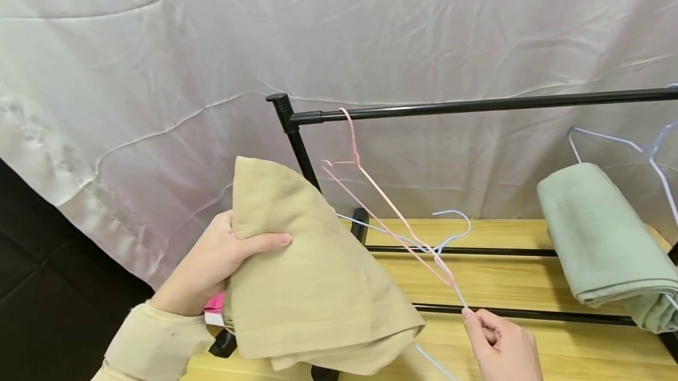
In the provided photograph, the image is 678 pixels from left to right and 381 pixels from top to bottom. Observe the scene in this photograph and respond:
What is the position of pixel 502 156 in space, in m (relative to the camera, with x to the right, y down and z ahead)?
(0.352, -0.081, 0.652)

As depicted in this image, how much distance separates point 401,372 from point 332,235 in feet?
1.03

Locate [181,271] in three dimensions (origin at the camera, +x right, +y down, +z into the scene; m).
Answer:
(-0.162, 0.092, 0.331)

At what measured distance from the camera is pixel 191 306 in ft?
1.12

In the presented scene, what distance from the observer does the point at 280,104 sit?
17.08 inches

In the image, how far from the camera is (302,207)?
378 mm

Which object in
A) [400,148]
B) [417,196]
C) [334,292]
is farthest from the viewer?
[417,196]

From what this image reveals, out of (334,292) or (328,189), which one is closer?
(334,292)

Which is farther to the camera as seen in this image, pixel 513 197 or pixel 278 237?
pixel 513 197

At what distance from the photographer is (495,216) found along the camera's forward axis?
2.584 ft

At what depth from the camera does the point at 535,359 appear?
1.191ft

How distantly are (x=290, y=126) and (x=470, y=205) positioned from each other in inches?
20.75

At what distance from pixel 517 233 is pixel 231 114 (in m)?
0.74

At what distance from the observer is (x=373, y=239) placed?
82.1 cm

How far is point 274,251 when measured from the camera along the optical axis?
351 mm

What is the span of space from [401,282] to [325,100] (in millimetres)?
498

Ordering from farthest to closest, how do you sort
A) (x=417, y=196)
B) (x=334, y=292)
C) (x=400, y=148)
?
1. (x=417, y=196)
2. (x=400, y=148)
3. (x=334, y=292)

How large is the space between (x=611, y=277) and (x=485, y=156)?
1.080 ft

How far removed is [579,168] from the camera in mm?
534

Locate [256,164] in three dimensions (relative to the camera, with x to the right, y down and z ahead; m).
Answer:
(-0.092, -0.032, 0.354)

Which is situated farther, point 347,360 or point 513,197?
point 513,197

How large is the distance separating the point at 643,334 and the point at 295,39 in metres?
0.82

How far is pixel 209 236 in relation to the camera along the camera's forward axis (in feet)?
1.14
